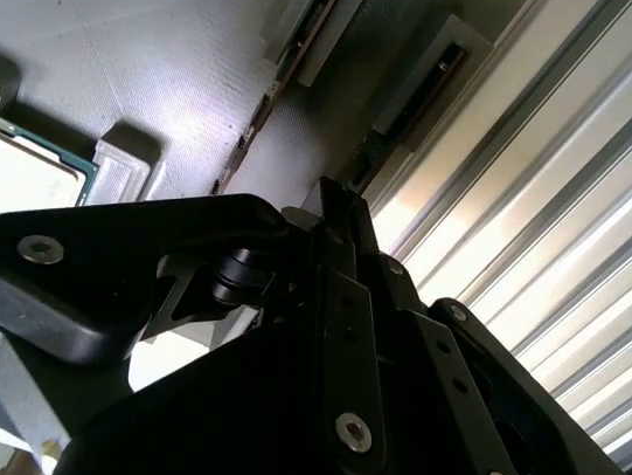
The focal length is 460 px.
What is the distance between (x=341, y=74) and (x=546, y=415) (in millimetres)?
107

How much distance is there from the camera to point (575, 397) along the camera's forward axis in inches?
9.12

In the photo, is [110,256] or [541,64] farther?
[541,64]

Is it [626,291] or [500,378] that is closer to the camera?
[500,378]

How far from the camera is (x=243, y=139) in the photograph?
15.7 centimetres

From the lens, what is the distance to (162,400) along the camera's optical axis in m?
0.07

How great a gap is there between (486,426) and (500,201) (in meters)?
0.12

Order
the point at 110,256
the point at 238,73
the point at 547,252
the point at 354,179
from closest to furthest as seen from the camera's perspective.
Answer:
the point at 110,256, the point at 238,73, the point at 354,179, the point at 547,252

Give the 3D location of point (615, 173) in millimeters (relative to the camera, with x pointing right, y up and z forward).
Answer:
(110, 23, 168)

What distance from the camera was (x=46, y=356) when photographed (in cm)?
6.9

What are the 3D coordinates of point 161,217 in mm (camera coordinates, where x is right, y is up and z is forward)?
(-32, 4, 94)

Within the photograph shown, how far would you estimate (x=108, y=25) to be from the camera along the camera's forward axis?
13.3cm

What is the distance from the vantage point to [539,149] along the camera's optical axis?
0.533 ft

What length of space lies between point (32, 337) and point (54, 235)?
0.057ft

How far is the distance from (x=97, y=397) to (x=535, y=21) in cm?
15.3

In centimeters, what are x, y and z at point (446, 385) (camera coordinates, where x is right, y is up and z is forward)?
(2.2, -2.5, 7.8)

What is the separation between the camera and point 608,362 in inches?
8.64

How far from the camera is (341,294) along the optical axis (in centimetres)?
9.1

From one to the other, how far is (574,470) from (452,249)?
112 mm

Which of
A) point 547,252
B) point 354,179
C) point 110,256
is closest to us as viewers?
point 110,256

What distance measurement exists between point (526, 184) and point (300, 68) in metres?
0.10

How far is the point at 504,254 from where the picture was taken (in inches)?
7.32

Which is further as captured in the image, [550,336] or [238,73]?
[550,336]
